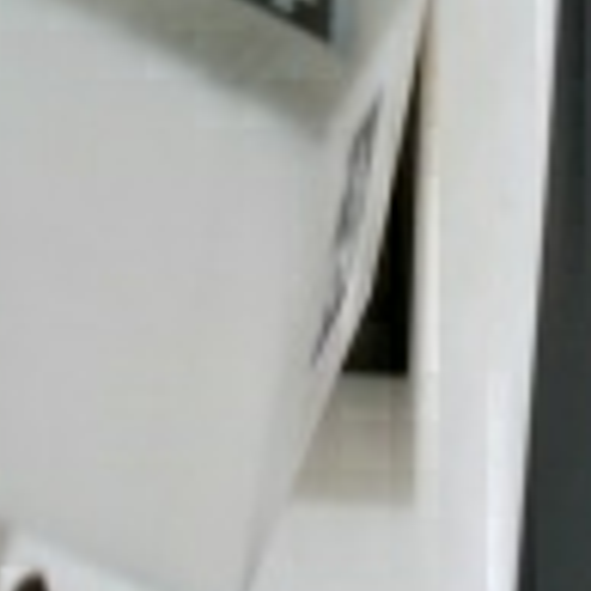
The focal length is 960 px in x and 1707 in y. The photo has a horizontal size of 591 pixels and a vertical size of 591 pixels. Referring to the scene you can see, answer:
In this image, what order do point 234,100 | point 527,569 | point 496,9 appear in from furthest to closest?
point 527,569 → point 496,9 → point 234,100

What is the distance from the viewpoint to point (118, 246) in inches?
4.03

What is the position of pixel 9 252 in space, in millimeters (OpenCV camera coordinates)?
(-29, -3, 103)

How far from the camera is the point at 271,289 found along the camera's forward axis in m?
0.102

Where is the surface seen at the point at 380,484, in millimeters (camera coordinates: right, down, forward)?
(16, 20, 182)

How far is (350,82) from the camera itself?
110mm

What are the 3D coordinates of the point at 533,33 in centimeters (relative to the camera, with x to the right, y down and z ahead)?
(4.0, -2.5, 15.7)

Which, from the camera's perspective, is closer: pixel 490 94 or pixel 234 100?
pixel 234 100

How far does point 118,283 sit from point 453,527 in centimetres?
9.5

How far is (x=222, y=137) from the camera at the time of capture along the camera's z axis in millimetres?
98

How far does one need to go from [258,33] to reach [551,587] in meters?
0.136

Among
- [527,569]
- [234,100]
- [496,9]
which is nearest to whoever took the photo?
[234,100]

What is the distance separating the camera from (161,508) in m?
0.109

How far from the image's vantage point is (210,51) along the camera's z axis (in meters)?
0.102

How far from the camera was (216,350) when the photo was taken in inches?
4.10

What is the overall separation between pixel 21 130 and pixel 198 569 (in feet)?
0.108

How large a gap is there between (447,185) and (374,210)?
2.0cm

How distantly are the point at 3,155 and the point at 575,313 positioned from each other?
135 mm

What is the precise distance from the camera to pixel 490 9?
6.18 inches

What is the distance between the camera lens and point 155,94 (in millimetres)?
98

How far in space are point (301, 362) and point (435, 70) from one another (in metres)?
0.057

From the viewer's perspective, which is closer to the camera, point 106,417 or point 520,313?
point 106,417
